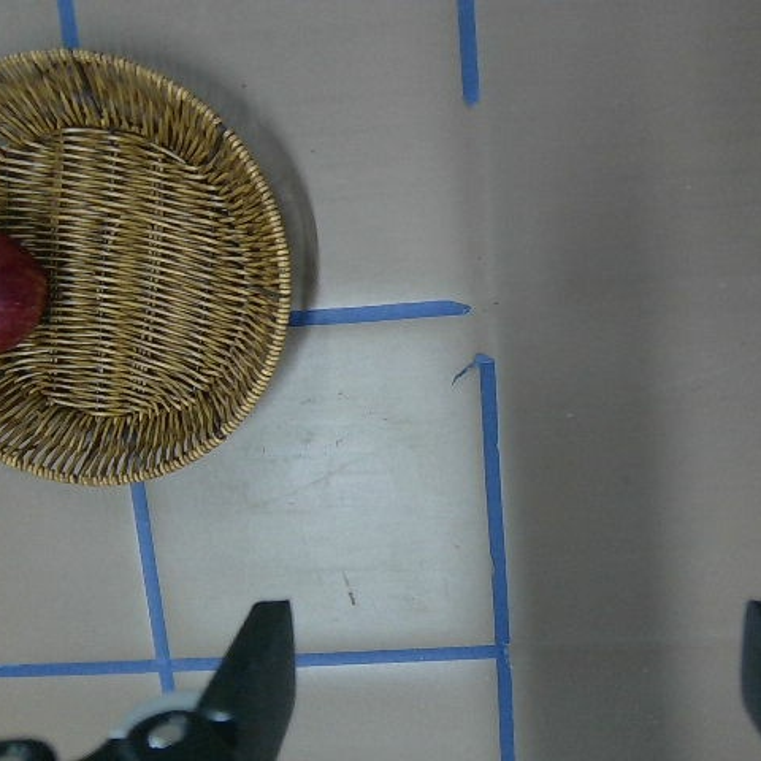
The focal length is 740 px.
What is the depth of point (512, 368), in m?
0.477
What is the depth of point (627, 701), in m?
0.531
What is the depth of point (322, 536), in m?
0.509
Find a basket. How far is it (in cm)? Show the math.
Pixel: (76, 151)
Edges: (110, 56), (110, 484)
Apparent size = 484 - 56 = 428 px
Actual size ~ 25.4 cm
Distance = focal length * actual size / apparent size = 740 * 25.4 / 428 = 43.9 cm
